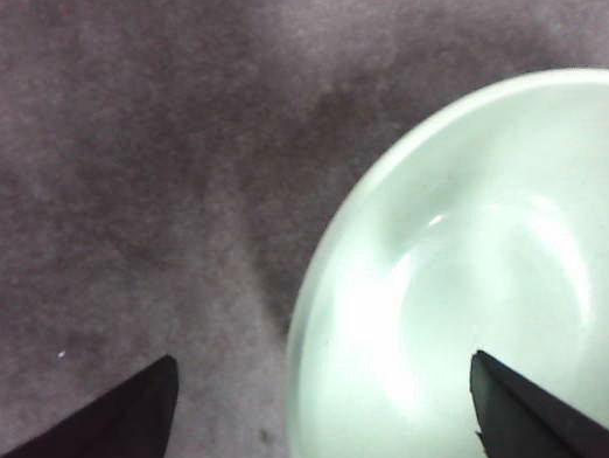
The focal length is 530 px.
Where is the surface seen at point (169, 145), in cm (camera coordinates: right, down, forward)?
(-3.9, -2.4, 15.7)

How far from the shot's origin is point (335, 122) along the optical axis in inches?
6.41

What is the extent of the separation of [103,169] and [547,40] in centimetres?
14.4

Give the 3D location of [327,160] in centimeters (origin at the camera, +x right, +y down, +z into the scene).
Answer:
(0.7, -2.1, 16.3)

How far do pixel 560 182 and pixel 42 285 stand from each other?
150 mm

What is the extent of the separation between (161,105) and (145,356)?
73mm

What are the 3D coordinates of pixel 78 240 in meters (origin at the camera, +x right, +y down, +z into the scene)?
(-0.064, 0.003, 0.154)

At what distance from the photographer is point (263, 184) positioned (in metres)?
0.16

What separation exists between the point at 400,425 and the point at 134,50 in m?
0.13

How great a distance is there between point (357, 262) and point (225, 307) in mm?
47

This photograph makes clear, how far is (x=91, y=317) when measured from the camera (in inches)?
6.09

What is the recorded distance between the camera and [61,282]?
153 mm

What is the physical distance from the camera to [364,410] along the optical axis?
0.483 feet

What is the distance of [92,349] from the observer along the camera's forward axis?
0.15 meters

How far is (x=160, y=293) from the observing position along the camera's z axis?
15.7 cm

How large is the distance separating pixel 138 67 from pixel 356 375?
0.11m

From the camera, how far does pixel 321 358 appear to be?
4.92 inches

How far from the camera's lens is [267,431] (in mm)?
162
